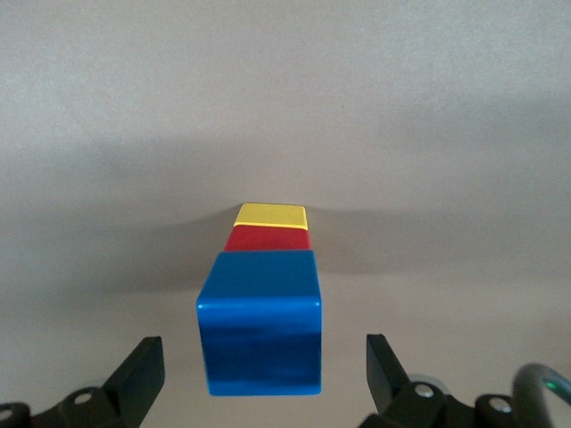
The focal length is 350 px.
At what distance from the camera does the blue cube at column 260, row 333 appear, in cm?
13.6 centimetres
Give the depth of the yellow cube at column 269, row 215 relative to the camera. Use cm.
24.7 centimetres
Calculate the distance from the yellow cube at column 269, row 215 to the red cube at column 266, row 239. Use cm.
4.6 centimetres
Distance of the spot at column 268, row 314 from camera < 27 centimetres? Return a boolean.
True
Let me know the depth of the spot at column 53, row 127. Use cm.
25.5 centimetres
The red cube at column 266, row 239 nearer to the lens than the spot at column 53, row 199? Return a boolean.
True
